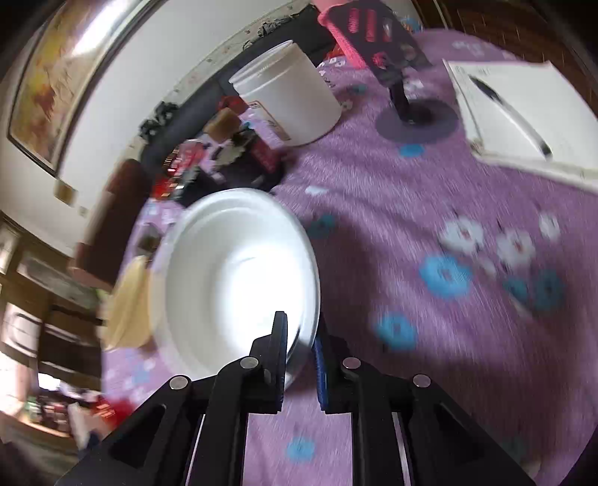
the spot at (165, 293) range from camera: 16.9cm
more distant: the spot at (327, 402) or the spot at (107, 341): the spot at (107, 341)
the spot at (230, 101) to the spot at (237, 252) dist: 77.8cm
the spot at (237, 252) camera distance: 17.6cm
